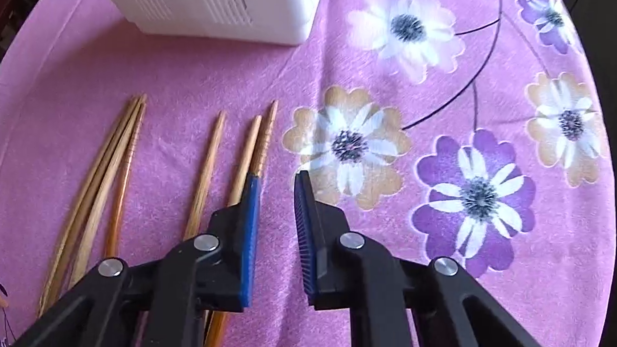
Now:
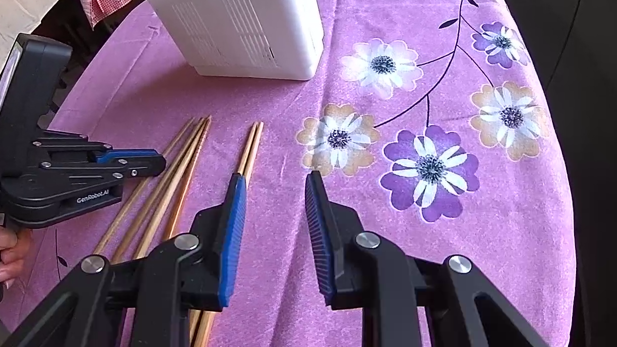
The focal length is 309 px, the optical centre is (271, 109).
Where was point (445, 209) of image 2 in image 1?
[493, 259]
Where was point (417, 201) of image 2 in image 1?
[460, 249]
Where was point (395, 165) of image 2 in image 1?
[433, 193]
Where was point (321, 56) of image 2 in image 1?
[318, 8]
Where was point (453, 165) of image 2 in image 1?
[507, 194]
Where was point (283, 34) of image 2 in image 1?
out of view
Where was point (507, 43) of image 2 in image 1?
[559, 19]
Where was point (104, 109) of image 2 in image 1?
[32, 82]
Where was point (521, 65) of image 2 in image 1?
[577, 53]
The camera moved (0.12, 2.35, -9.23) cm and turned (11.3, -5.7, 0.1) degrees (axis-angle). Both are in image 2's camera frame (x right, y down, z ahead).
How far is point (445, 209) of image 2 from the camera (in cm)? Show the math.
Same point in image 1: (493, 259)
Lens distortion: too large to triangulate
Depth ≈ 16.9 cm
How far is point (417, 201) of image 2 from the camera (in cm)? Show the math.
Same point in image 1: (460, 249)
Lens distortion: too large to triangulate
Depth ≈ 18.0 cm
